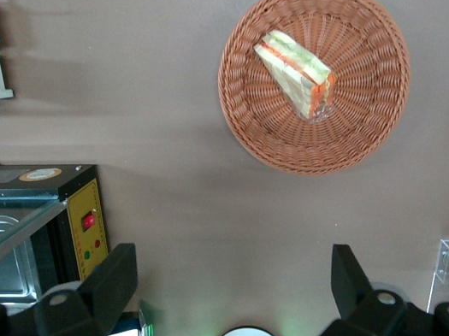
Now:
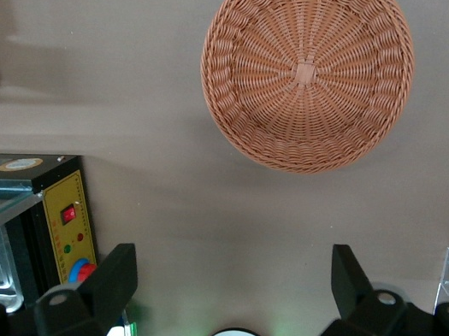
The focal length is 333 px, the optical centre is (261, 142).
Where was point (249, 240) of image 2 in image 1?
[259, 240]
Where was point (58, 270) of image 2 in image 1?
[80, 276]
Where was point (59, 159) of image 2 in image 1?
[77, 168]
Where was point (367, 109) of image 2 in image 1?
[368, 115]
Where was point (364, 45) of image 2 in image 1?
[365, 58]
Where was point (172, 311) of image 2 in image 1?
[184, 313]
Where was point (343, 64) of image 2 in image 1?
[346, 75]
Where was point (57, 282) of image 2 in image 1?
hidden
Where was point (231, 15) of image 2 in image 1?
[246, 32]
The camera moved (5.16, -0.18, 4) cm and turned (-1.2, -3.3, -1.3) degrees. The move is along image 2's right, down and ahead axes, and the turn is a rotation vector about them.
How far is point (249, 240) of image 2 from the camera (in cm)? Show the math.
Match in image 1: (259, 240)
Lens distortion: small
With the camera's turn undone = (259, 240) rotated by (1.2, 3.3, 1.3) degrees = (276, 233)
Shift in x = 276 - 249 = 27 px
Pixels from centre = 276 - 261 = 15 px
Depth = (focal length * move right - pixels from centre * move ahead) / shift = (333 * 5.16 - 15 * 4) / 27 = (1718.28 - 60) / 27 = 1658.28 / 27 = 61.4 cm
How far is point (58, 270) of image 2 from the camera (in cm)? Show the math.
Match in image 1: (80, 276)
Lens distortion: small
With the camera's turn undone = (80, 276) rotated by (1.2, 3.3, 1.3) degrees = (103, 260)
Shift in x = 103 - 58 = 45 px
Pixels from centre = 103 - 261 = -158 px
Depth = (focal length * move right - pixels from centre * move ahead) / shift = (333 * 5.16 - (-158) * 4) / 45 = (1718.28 - (-632)) / 45 = 2350.28 / 45 = 52.2 cm
